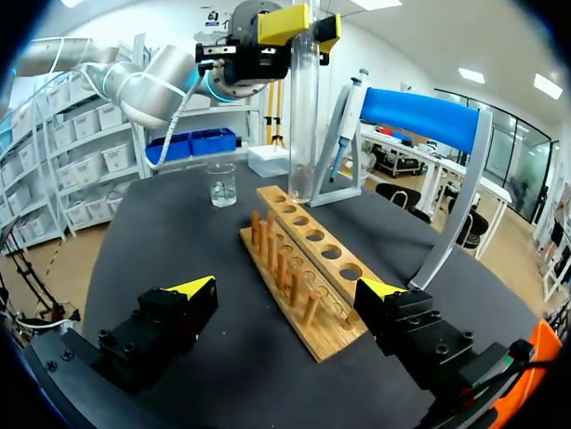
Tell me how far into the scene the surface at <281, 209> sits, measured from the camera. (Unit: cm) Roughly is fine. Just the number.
26
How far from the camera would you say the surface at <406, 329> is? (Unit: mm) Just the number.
61
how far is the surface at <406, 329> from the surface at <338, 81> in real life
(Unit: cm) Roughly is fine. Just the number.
317
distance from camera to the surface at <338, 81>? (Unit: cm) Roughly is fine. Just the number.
238
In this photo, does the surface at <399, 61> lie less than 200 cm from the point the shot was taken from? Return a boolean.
false
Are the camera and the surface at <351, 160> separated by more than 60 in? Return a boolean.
true
